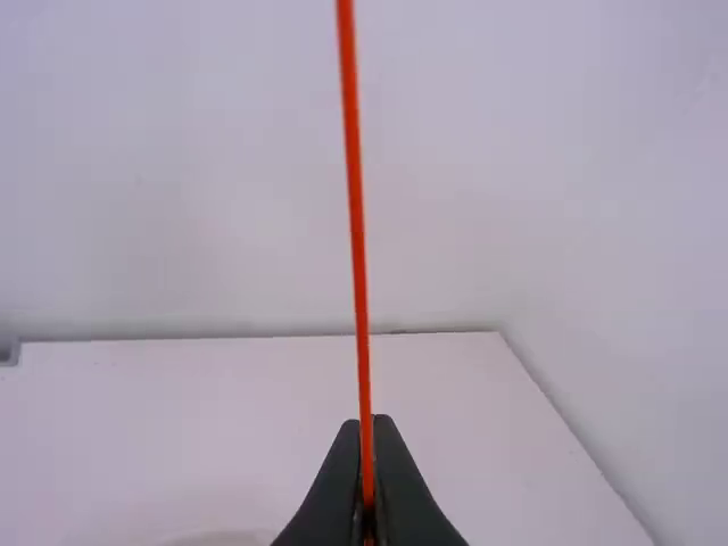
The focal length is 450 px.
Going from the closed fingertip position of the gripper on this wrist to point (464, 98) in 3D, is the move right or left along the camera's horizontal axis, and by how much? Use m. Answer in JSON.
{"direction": "right", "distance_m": 0.114}

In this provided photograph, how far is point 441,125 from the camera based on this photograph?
528 millimetres

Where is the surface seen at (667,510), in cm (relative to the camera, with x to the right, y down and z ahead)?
(43.8, 33.7, 64.1)

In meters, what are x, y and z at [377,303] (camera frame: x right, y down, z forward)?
(0.018, 0.039, 0.710)

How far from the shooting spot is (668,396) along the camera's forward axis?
2.125ft

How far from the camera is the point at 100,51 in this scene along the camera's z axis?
352 mm

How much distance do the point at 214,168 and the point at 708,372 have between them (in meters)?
0.690

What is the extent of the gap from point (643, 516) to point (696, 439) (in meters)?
0.151

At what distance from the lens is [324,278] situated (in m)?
0.625

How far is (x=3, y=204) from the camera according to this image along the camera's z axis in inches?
15.74

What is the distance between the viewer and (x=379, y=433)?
8.3 cm

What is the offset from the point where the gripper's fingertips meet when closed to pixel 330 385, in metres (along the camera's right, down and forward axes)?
(-0.049, 0.112, 0.521)

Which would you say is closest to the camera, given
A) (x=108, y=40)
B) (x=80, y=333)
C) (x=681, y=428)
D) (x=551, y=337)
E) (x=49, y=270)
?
(x=108, y=40)

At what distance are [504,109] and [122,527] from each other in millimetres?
599

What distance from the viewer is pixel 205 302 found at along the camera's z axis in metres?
0.570

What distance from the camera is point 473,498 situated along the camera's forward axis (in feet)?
1.863

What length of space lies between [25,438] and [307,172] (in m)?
0.379

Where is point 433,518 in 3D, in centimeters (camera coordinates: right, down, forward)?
(0.9, 3.1, 5.7)

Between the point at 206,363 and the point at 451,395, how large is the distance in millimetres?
371

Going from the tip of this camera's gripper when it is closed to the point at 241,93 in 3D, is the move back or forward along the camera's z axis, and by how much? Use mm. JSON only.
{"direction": "forward", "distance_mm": 321}

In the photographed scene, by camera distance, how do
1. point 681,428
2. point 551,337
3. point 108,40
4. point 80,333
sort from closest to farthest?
point 108,40 → point 80,333 → point 681,428 → point 551,337

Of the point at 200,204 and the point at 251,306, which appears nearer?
the point at 200,204

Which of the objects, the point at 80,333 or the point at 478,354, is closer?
the point at 80,333

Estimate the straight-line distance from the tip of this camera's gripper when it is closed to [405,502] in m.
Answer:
0.035

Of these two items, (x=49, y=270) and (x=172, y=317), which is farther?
(x=172, y=317)

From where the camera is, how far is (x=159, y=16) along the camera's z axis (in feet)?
1.153

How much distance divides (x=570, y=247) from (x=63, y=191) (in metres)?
0.746
